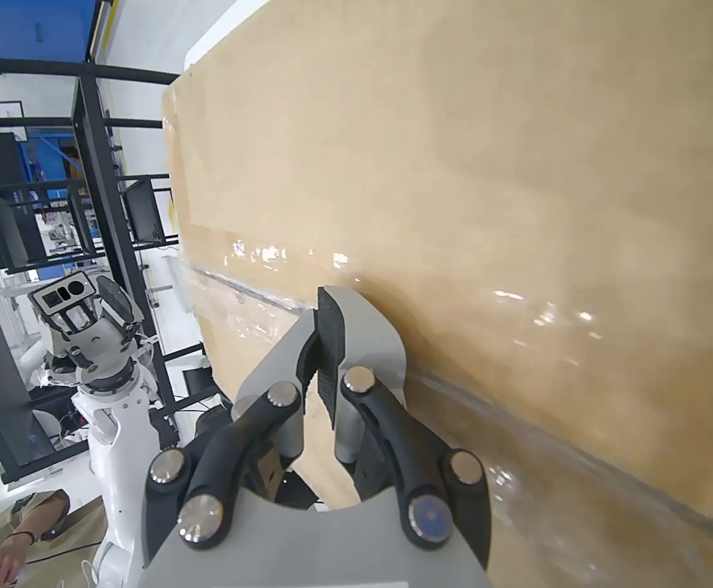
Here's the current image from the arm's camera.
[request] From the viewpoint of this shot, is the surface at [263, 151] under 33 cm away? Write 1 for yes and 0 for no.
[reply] 1
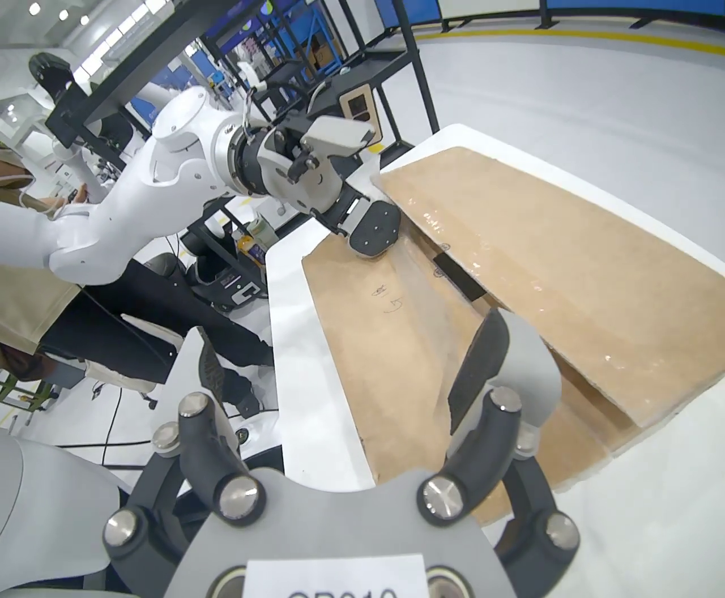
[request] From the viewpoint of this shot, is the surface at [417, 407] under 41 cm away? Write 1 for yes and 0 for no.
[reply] 1
